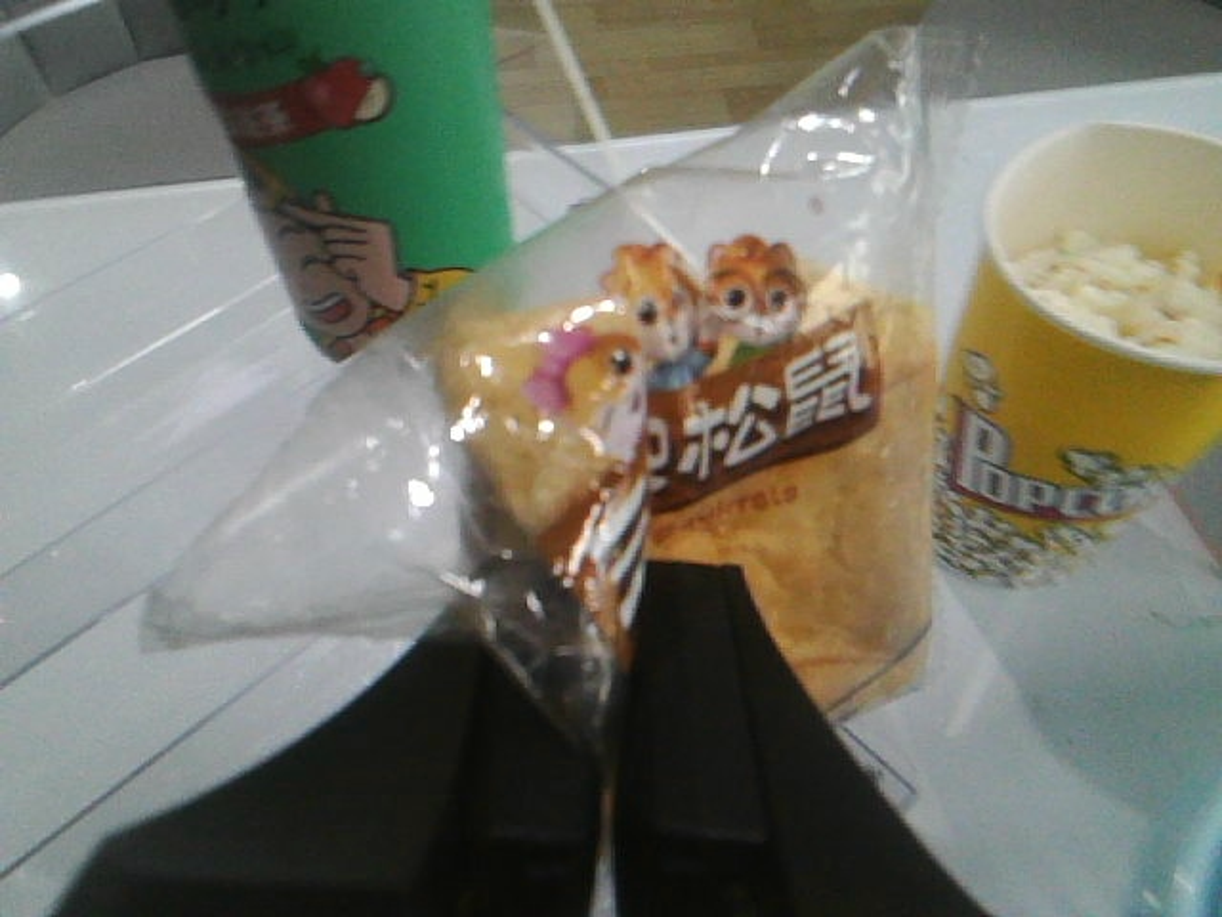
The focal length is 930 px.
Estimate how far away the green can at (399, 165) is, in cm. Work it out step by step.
Physical span ≈ 6.0 cm
Edges: (246, 181), (502, 155)
Span in pixels = √((502 - 246)² + (181 - 155)²) = 257 px
Distance = focal length · physical span / span in pixels = 930 · 6.0 / 257 = 21.7 cm
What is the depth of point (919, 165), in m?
0.14
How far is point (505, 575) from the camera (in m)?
0.10
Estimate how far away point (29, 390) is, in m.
0.52
